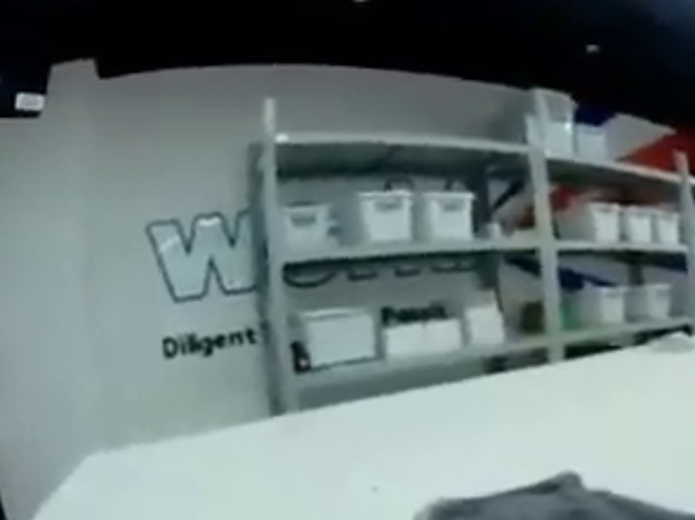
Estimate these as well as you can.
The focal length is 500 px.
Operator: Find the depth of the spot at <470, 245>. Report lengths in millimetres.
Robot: I'd say 2660 millimetres.
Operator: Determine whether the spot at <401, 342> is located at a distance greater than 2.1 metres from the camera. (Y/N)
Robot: Y
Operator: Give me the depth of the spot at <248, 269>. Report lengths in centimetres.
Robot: Its depth is about 306.3 centimetres.
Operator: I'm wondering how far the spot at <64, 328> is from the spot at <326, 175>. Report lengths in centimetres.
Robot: Just about 182.5 centimetres.
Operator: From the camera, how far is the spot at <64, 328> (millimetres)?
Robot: 2607 millimetres from the camera.
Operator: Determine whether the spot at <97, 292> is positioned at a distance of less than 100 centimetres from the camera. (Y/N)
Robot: N
